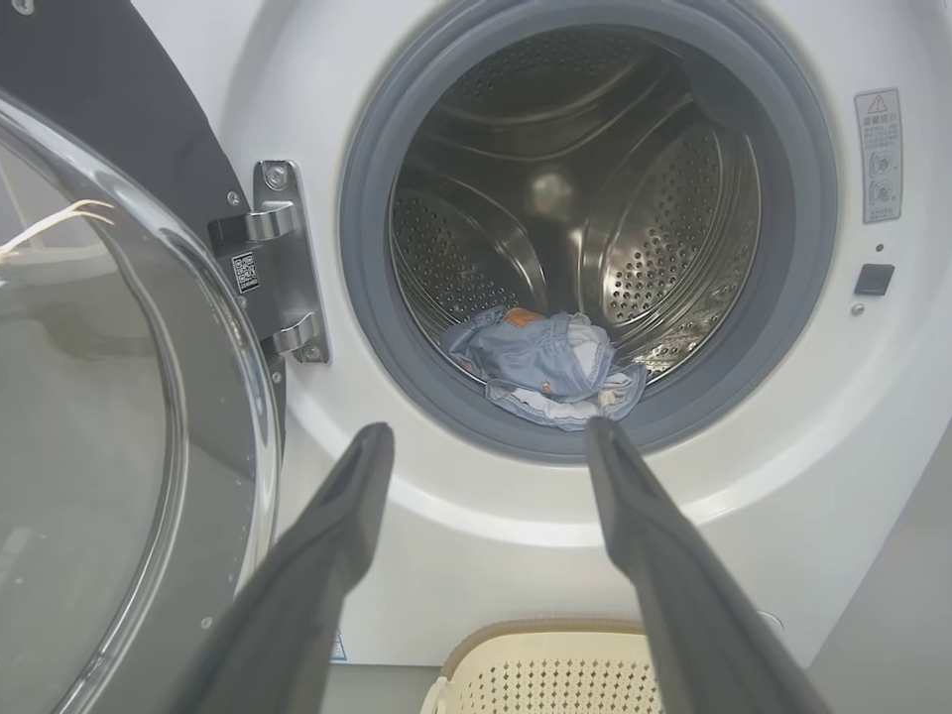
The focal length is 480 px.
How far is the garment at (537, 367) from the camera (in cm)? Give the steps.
True span: about 18.5 cm
Edge pixels: (455, 360), (646, 378)
Apparent span = sqrt((646 - 455)^2 + (378 - 360)^2) = 192 px
Depth = focal length * true span / apparent span = 480 * 18.5 / 192 = 46.2 cm
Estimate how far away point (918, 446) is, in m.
0.38
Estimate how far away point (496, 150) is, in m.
0.64
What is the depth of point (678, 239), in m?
0.67
